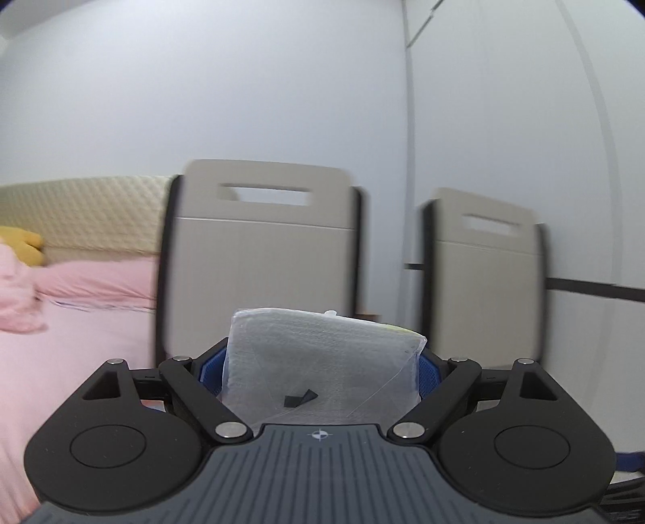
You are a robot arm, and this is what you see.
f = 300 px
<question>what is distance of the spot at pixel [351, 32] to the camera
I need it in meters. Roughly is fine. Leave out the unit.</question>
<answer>1.3</answer>
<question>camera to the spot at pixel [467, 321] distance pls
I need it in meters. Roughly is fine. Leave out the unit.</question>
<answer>0.5</answer>
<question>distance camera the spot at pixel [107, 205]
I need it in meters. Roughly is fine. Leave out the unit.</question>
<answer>1.1</answer>
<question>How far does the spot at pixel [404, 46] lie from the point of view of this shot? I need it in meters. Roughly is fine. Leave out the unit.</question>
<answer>1.4</answer>
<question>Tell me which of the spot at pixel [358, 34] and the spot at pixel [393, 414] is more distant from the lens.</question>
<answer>spot at pixel [358, 34]</answer>
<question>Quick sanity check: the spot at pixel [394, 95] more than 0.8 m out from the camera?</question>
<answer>yes</answer>
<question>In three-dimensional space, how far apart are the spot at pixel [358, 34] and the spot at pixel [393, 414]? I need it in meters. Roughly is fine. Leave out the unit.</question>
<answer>1.9</answer>
